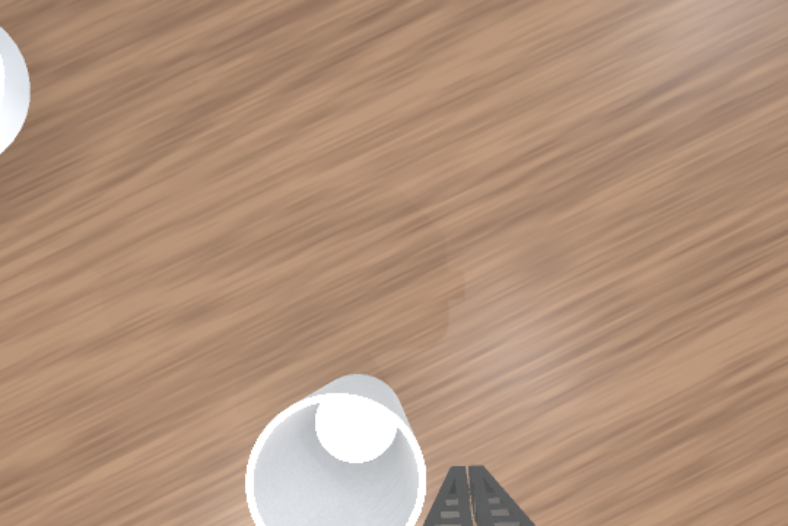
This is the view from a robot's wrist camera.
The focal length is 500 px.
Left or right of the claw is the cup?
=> left
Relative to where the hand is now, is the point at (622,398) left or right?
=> right
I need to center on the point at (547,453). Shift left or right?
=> right
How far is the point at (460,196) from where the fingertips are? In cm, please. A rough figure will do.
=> 16
